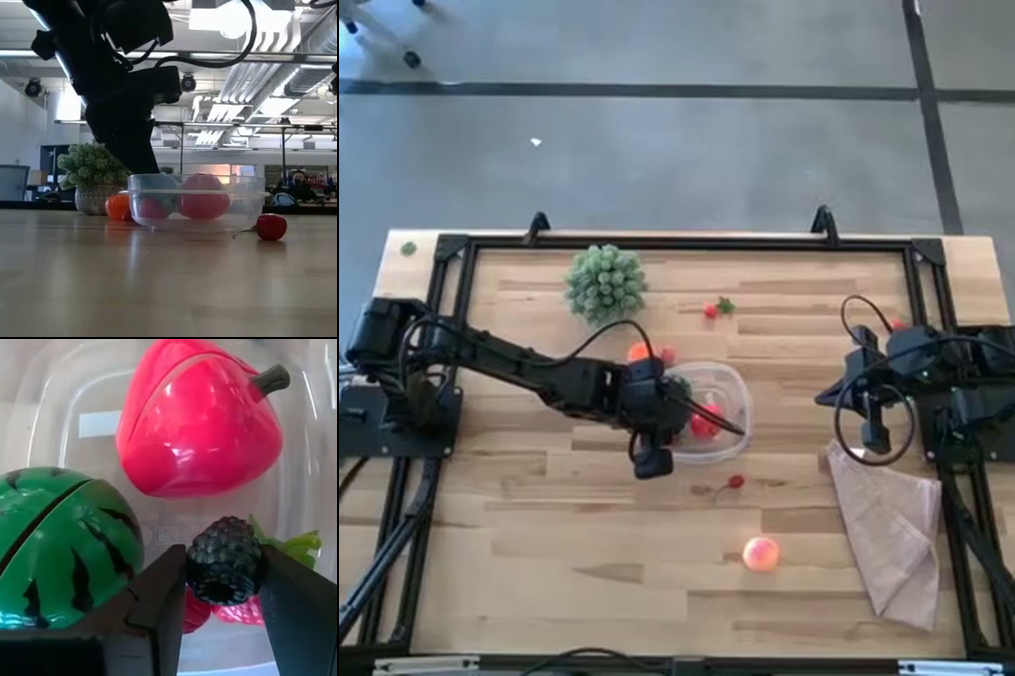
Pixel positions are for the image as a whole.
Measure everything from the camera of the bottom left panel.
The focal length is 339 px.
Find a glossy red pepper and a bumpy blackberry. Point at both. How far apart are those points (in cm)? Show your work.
Glossy red pepper: pixel (194, 417), depth ~ 10.1 cm
Bumpy blackberry: pixel (223, 560), depth ~ 9.3 cm
Gap across the image ~ 4.2 cm
Depth gap = 10.1 - 9.3 = 0.8 cm
Distance = sqrt(gap across the image**2 + depth gap**2) = sqrt(4.2**2 + 0.8**2) = 4.3 cm
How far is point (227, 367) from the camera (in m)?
0.104
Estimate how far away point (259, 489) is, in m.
0.154
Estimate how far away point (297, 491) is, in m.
0.153
